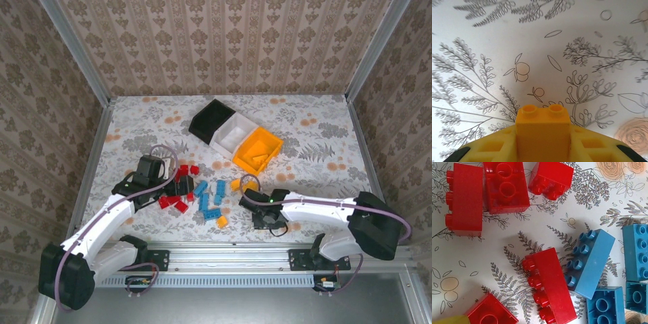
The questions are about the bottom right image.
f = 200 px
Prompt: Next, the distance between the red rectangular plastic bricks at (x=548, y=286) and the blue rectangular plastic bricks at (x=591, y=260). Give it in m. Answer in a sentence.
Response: distance from the red rectangular plastic bricks at (x=548, y=286) to the blue rectangular plastic bricks at (x=591, y=260) is roughly 0.046 meters

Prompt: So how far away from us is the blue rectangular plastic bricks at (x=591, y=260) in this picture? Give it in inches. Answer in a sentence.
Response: In camera coordinates, the blue rectangular plastic bricks at (x=591, y=260) has a depth of 7.0 inches.

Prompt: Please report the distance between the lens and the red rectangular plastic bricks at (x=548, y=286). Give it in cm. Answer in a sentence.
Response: In this image, the depth of the red rectangular plastic bricks at (x=548, y=286) is roughly 16.0 centimeters.

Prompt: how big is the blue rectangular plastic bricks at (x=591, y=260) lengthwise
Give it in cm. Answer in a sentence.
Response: At its longest, the blue rectangular plastic bricks at (x=591, y=260) measures roughly 6.3 centimeters.

